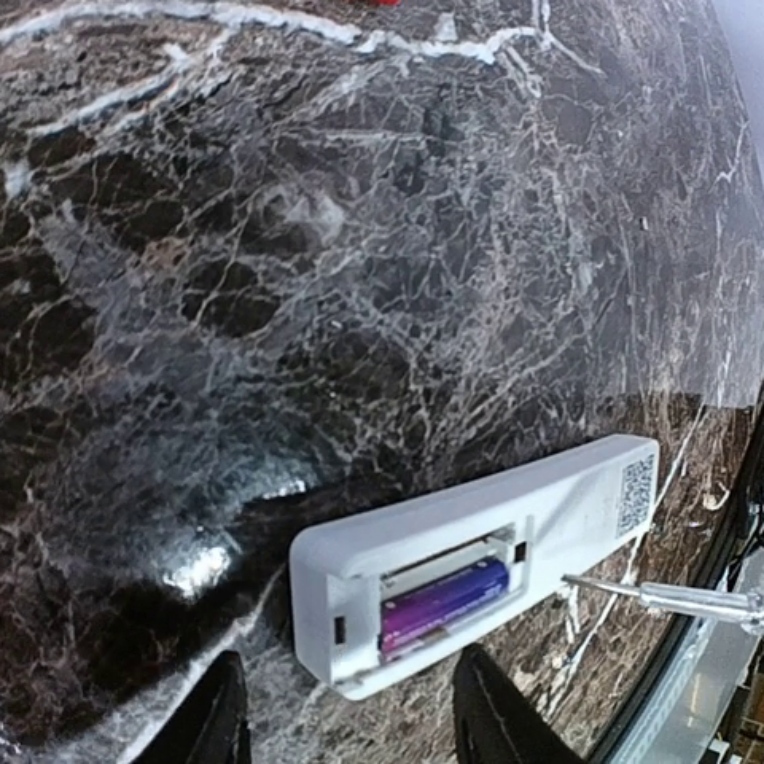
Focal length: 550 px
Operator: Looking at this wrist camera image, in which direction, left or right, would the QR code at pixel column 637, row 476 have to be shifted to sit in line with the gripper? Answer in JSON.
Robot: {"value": "left"}
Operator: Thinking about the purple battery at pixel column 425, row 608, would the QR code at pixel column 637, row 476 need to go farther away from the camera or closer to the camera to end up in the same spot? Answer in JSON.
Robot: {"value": "closer"}
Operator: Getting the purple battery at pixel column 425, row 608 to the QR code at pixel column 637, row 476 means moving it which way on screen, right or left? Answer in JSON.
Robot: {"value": "right"}
